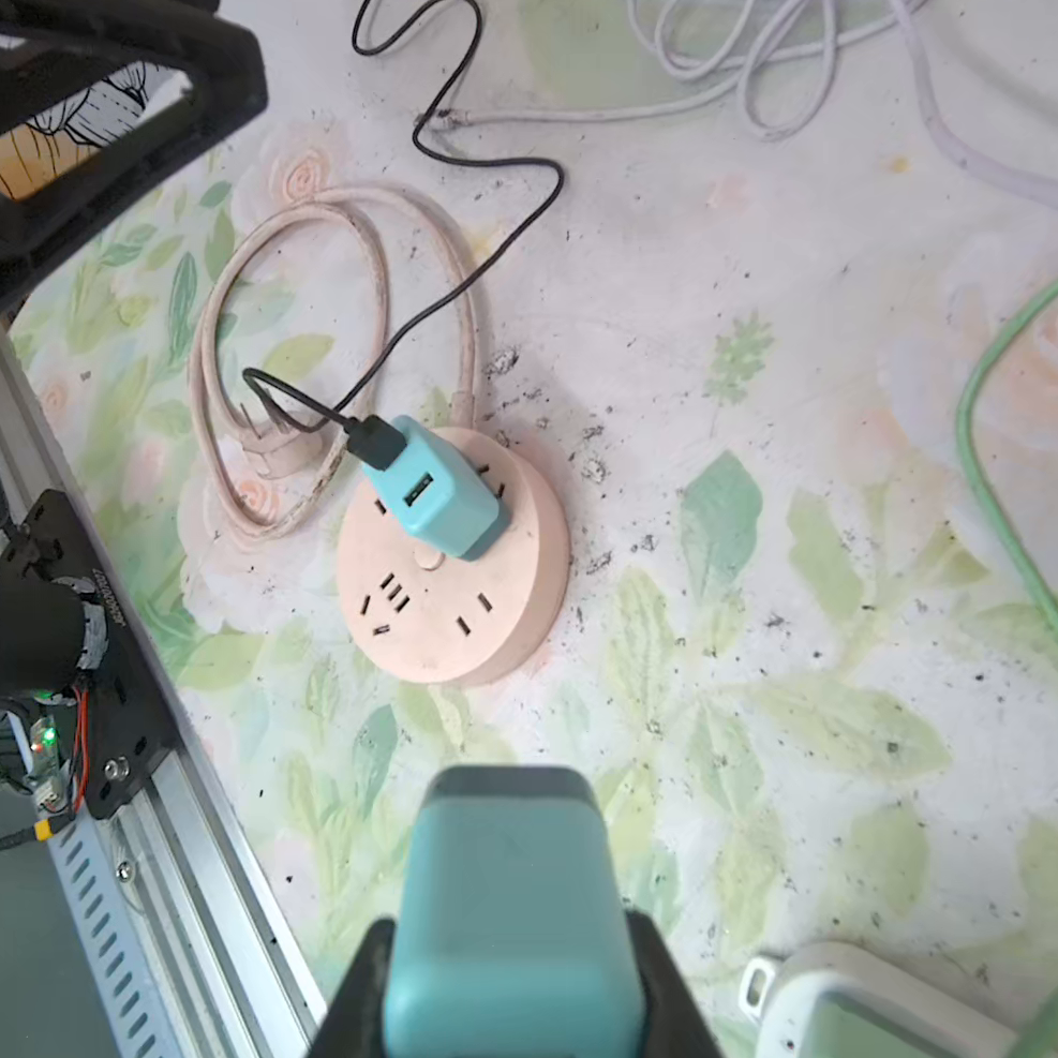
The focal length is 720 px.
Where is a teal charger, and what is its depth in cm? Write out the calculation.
Pixel: (513, 1006)
Opposite edges: (390, 958), (635, 958)
Apparent span = 635 − 390 = 245 px
Real span ≈ 2.5 cm
Depth = focal length × real span ÷ apparent span = 720 × 2.5 ÷ 245 = 7.3 cm
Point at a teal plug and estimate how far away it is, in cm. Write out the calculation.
Pixel: (428, 483)
Opposite edges: (362, 424), (488, 544)
Apparent span = √((488 − 362)² + (544 − 424)²) = 174 px
Real span ≈ 6.3 cm
Depth = focal length × real span ÷ apparent span = 720 × 6.3 ÷ 174 = 26.1 cm
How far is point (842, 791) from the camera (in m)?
0.240
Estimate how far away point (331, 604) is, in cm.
35.3
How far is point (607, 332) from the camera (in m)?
0.307
